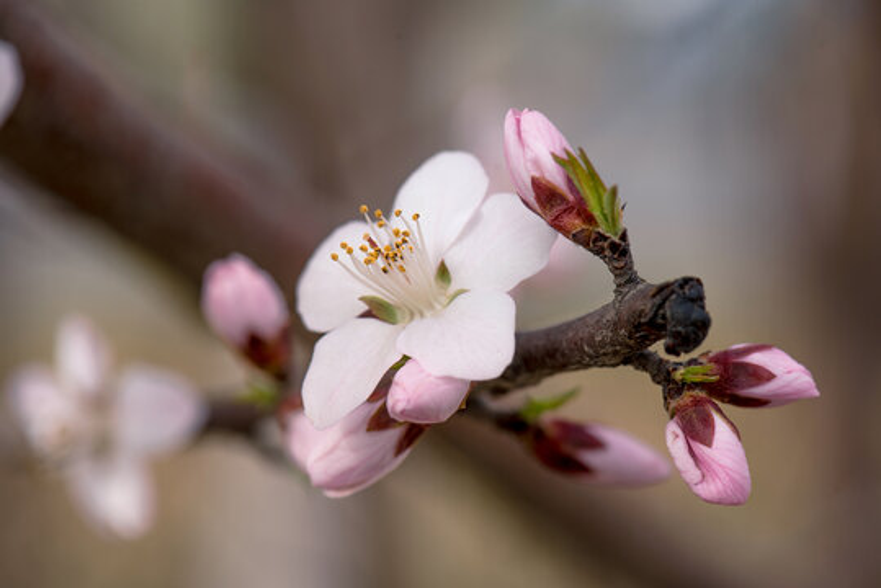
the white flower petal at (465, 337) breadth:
1.1 cm
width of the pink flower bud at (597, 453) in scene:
0.7 cm
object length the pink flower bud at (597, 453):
1.7 cm
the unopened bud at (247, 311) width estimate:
1.0 cm
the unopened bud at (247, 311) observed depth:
15.1 cm
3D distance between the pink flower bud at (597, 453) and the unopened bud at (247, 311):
5.0 cm
